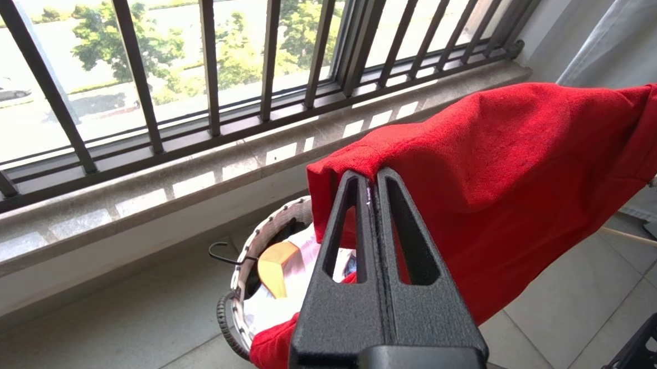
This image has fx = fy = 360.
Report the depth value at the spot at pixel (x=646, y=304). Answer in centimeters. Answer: 126.0 centimeters
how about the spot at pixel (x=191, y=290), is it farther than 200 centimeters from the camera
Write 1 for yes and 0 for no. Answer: 0
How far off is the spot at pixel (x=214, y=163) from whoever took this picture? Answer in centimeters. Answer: 88.3 centimeters
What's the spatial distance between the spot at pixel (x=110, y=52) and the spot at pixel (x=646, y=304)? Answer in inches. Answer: 69.9 inches
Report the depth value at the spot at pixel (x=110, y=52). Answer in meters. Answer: 0.625 meters
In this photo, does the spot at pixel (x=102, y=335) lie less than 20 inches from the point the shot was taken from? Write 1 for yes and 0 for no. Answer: 0
